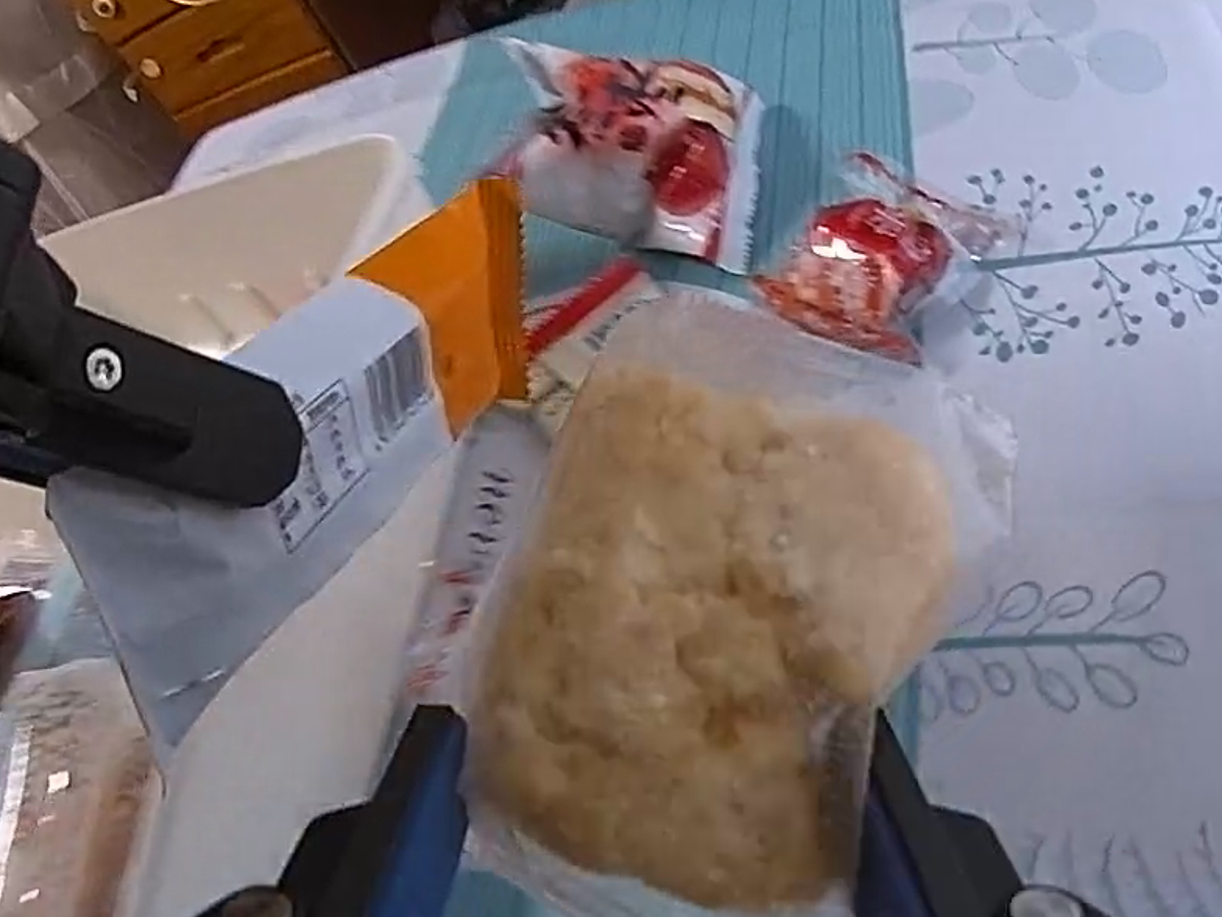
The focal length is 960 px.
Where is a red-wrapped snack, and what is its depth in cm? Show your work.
Position in the image: (881, 253)
Opposite edges: (818, 210), (939, 303)
Apparent span = sqrt((939 - 818)**2 + (303 - 210)**2) = 153 px
Real span ~ 4.7 cm
Depth = focal length * real span / apparent span = 960 * 4.7 / 153 = 29.5 cm
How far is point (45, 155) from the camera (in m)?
1.191
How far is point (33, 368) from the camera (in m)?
0.093
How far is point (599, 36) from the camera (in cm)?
44.4
